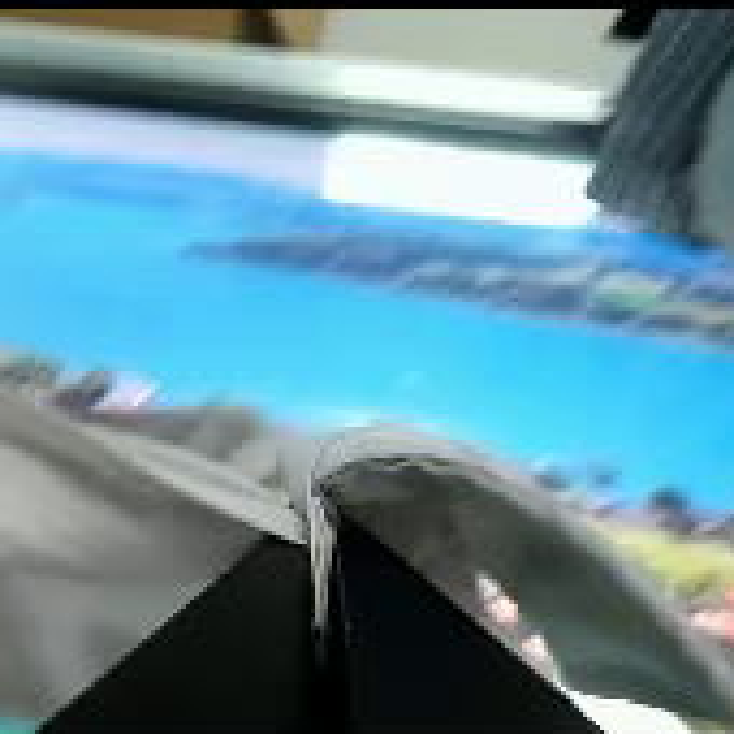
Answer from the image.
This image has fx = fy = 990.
> Which one is farther, camera-wise: the spot at pixel (x=494, y=325) or the spot at pixel (x=278, y=101)?
spot at pixel (x=278, y=101)
> Which one is farther, camera-wise: the spot at pixel (x=153, y=127) or the spot at pixel (x=572, y=425)?
spot at pixel (x=153, y=127)
> Length of the straight line joining the spot at pixel (x=278, y=110) and the spot at pixel (x=494, y=325), in centimeters?
35.0
> Please report the distance between the lens and the spot at pixel (x=97, y=118). I need it in centimeters.
100.8
> From where this photo was taken, how far away is the spot at pixel (x=161, y=66), in centimeters?
106.1
